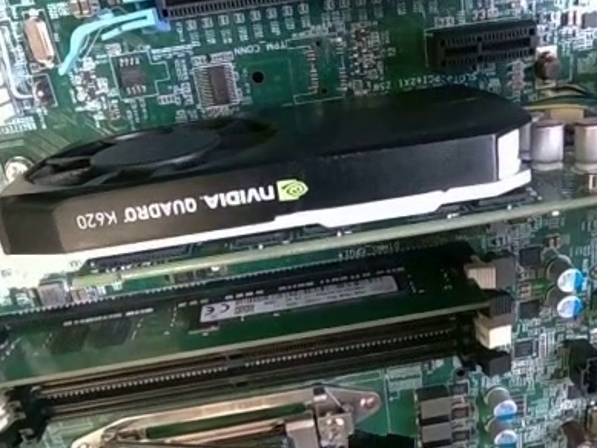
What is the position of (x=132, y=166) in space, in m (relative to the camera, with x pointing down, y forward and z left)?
(-0.010, 0.109, 0.029)

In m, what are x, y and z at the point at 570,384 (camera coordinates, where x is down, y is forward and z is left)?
(0.056, 0.202, -0.095)

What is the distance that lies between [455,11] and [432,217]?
8.0 centimetres

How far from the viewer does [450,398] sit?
0.200 m

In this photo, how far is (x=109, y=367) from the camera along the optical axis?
152 mm

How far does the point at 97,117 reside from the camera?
0.532ft

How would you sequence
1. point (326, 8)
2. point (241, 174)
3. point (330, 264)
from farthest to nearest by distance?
point (330, 264) > point (326, 8) > point (241, 174)

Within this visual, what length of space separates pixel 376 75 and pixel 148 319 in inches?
3.59

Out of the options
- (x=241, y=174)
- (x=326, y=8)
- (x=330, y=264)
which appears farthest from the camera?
(x=330, y=264)

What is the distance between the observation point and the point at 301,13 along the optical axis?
6.14 inches

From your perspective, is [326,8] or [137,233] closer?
[137,233]

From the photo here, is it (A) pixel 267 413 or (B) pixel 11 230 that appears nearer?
(B) pixel 11 230

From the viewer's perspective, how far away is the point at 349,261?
182 mm

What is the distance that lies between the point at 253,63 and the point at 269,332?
0.226ft

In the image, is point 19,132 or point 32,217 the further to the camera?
point 19,132

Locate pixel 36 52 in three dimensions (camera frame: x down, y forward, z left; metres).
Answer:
(-0.041, 0.152, 0.063)

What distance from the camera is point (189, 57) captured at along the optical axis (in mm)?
158

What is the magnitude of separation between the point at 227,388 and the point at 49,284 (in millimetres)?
62

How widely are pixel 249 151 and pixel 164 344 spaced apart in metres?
0.071

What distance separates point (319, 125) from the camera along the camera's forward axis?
0.122 metres

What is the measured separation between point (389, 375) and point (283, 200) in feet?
0.382

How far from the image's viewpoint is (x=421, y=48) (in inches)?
6.31

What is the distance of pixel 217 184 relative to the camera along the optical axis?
9.7cm
